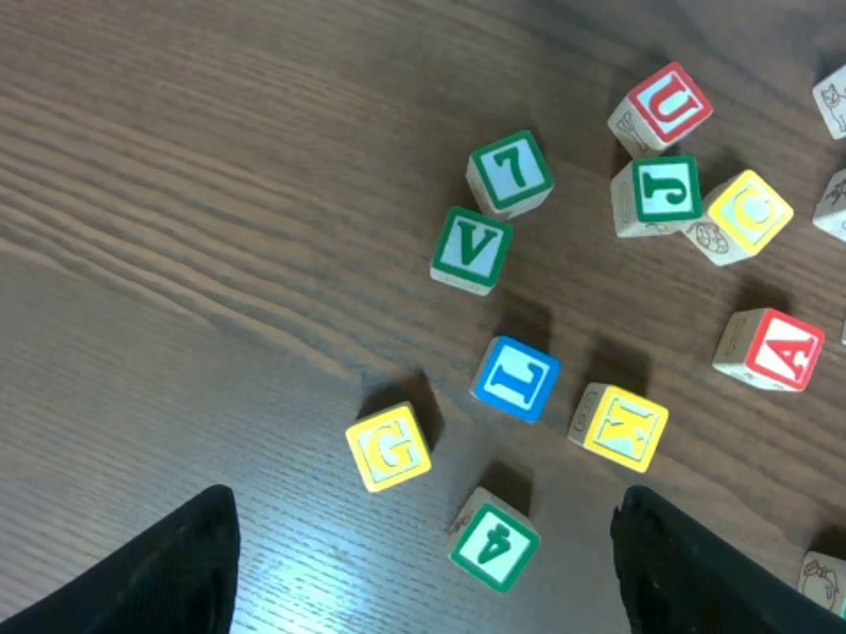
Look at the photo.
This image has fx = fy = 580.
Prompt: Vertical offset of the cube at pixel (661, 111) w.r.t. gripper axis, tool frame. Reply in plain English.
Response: It's 42 millimetres up.

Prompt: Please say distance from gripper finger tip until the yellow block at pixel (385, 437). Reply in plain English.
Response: Roughly 156 millimetres.

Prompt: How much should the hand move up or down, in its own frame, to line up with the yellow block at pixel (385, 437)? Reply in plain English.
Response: It's 84 millimetres down.

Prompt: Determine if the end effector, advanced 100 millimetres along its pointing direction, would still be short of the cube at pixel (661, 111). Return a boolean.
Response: True

